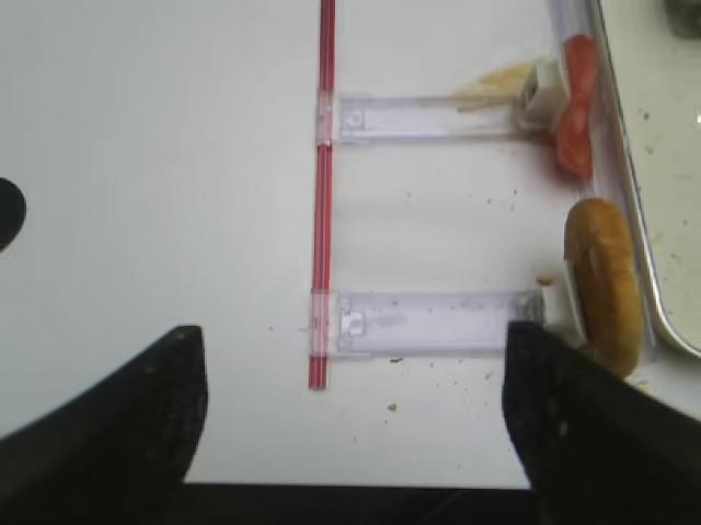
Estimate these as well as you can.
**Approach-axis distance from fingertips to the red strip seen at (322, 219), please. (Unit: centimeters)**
21.8 cm

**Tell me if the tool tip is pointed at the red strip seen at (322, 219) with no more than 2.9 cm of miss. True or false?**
False

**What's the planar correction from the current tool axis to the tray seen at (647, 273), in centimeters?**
17.2 cm to the right / 6.4 cm down

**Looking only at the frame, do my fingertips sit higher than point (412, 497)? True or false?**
True

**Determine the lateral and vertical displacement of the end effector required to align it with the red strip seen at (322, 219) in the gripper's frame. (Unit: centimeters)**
1.7 cm to the left / 4.3 cm down

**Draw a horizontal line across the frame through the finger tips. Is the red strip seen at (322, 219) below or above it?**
Above

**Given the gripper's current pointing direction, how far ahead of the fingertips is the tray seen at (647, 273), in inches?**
7.0 in

